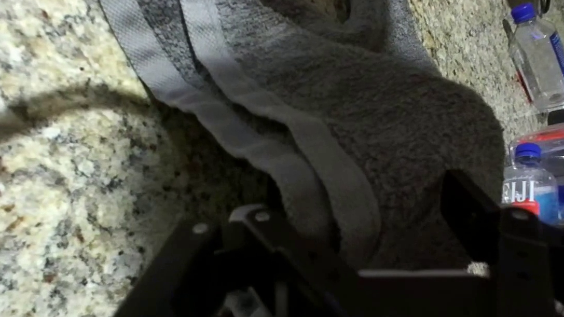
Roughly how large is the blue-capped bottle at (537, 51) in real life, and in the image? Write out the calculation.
Physical span ≈ 17.9 cm
Endpoints: (518, 5), (559, 105)
Apparent span = √((559 − 518)² + (105 − 5)²) = 108 px
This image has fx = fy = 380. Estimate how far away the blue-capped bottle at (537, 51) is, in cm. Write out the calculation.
Depth = focal length × physical span ÷ apparent span = 380 × 17.9 ÷ 108 = 63.0 cm
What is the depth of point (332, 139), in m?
0.152
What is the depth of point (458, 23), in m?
0.521
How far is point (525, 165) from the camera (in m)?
0.513
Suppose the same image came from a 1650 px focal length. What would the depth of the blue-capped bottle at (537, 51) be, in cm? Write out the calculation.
Depth = focal length × physical span ÷ apparent span = 1650 × 17.9 ÷ 108 = 273.5 cm
